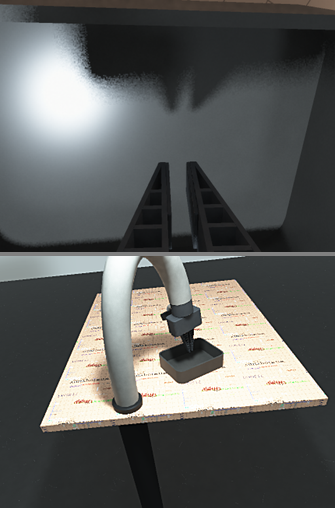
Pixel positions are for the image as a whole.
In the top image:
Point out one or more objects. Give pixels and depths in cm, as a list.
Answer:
- tray (165, 108): 16.1 cm

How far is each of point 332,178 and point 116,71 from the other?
0.116 metres

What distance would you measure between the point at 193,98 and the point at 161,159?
0.037 metres

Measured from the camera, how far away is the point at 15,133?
15.5 centimetres

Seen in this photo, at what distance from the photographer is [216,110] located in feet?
0.544

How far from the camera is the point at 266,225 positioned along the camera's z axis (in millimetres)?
204

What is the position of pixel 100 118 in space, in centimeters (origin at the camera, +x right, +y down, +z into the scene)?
(-3.2, -0.3, 15.9)

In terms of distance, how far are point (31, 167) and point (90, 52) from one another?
6.6cm

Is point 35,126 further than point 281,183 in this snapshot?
No

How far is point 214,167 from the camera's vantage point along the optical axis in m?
0.180

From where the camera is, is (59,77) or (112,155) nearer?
(59,77)

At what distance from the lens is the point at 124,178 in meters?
0.175

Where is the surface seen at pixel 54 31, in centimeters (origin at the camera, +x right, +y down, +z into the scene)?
(-4.8, -4.0, 13.9)

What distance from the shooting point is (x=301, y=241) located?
186mm

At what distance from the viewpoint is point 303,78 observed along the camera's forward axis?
0.543 feet

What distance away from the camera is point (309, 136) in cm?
17.6

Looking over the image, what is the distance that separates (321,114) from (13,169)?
15.8 centimetres

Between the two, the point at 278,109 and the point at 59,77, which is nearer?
the point at 59,77
